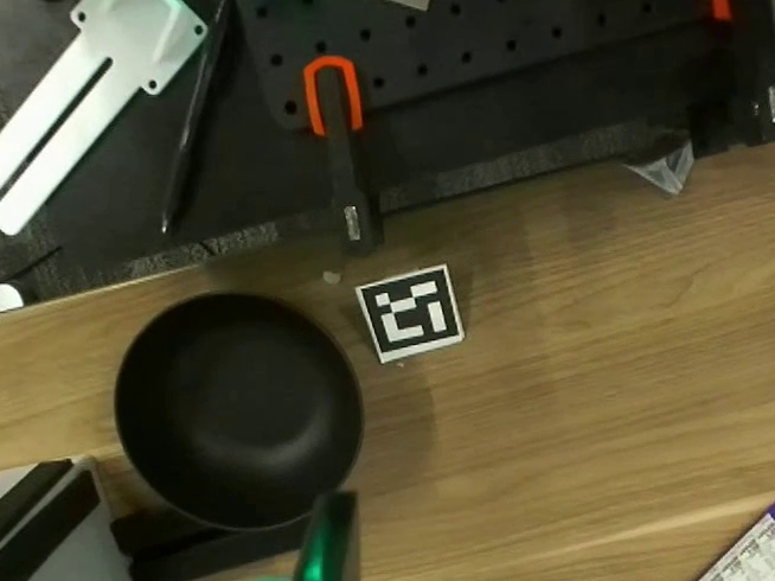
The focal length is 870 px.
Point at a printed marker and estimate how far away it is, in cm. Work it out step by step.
Location: (410, 313)
Endpoints: (367, 326), (456, 302)
Span in pixels = √((456 - 367)² + (326 - 302)²) = 92 px
Actual span ≈ 6.7 cm
Depth = focal length × actual span / span in pixels = 870 × 6.7 / 92 = 63.4 cm
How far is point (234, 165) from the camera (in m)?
0.591
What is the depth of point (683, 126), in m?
0.595
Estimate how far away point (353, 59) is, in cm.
54.8
